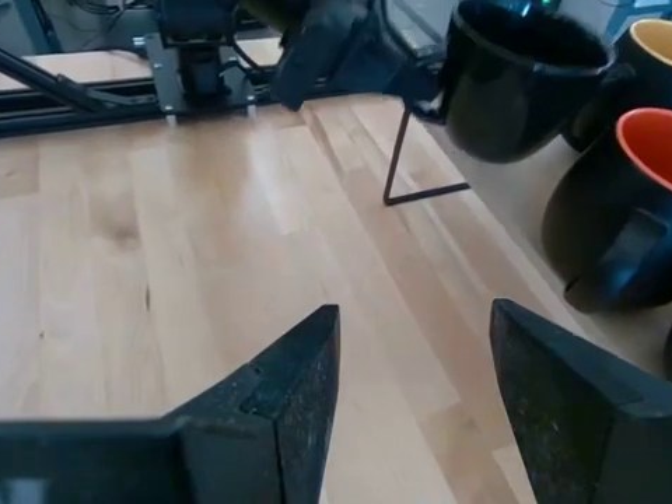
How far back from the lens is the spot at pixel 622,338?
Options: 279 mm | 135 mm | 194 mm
279 mm
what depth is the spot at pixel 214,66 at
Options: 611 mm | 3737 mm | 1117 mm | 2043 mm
611 mm
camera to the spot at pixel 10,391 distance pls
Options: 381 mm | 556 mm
381 mm
